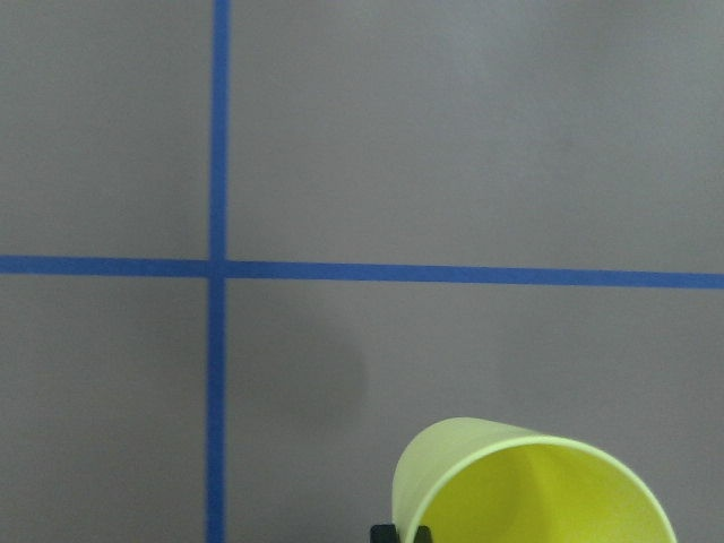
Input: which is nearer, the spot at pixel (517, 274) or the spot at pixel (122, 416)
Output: the spot at pixel (122, 416)
